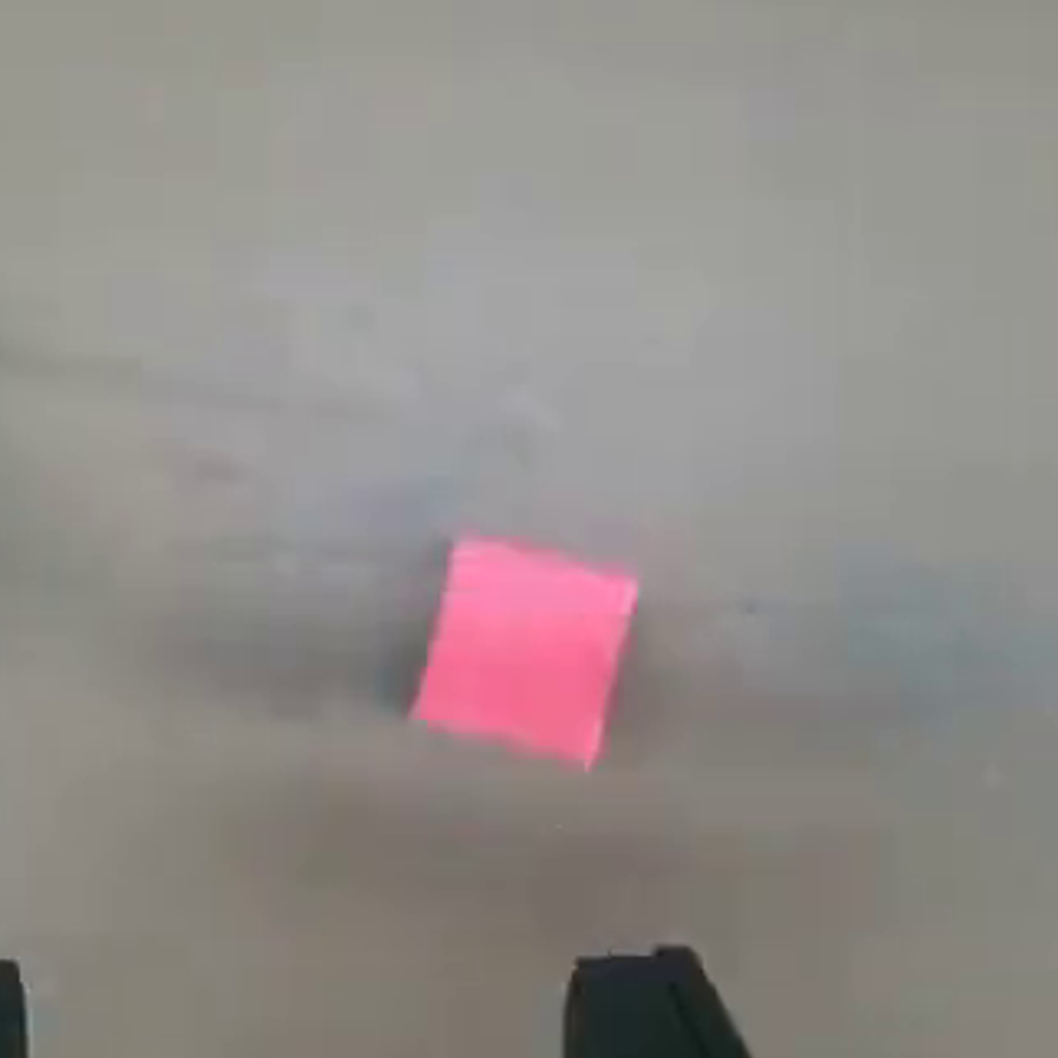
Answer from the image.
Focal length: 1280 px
Does the foam red block fit in 0.9 inches of space side to side? (yes/no) Answer: No
Tell me the distance from the viewpoint to the foam red block. Measure in inches. No need to be exact. Answer: 16 inches
